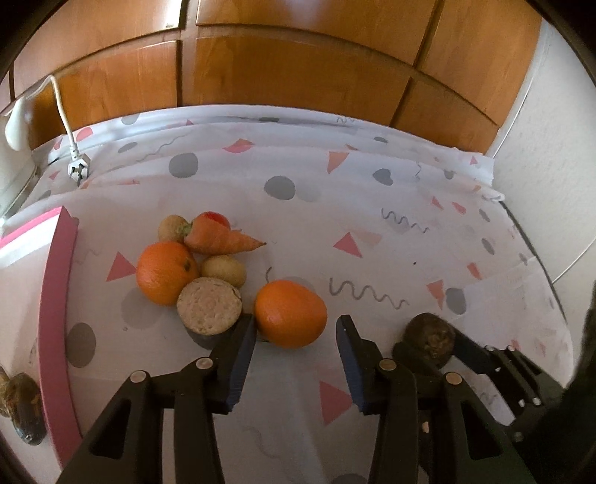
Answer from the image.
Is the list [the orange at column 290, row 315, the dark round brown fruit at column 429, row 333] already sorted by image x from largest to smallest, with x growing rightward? no
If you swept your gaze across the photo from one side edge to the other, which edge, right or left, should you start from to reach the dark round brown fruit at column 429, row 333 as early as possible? right
